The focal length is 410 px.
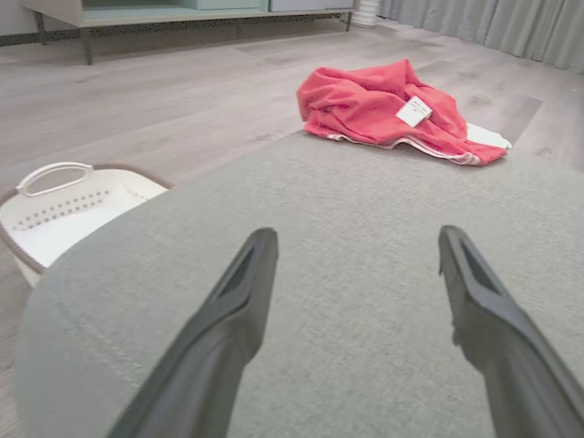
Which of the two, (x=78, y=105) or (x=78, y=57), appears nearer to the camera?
(x=78, y=105)

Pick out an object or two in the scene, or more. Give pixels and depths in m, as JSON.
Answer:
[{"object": "garment", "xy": [381, 109], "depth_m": 0.441}, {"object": "basket", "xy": [9, 209], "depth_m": 0.700}]

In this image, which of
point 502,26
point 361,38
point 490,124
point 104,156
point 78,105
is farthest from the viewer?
point 502,26

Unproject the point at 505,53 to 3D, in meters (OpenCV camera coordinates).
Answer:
(1.815, -1.427, 3.213)

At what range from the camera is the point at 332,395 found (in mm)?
211

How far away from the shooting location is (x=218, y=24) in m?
2.531

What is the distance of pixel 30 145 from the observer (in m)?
1.118

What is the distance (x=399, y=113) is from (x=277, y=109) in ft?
3.699

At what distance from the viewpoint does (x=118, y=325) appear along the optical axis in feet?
0.843

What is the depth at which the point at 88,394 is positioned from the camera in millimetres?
245

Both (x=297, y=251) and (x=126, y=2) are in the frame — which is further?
(x=126, y=2)

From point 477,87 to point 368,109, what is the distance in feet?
6.710

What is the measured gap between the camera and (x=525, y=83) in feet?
7.758

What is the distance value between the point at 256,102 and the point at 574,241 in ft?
4.485

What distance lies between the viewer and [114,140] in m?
1.191

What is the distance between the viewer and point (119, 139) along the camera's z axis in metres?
1.193

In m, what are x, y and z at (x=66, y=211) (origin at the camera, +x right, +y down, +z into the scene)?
(-0.391, -0.013, 0.777)

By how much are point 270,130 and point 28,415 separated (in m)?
1.153
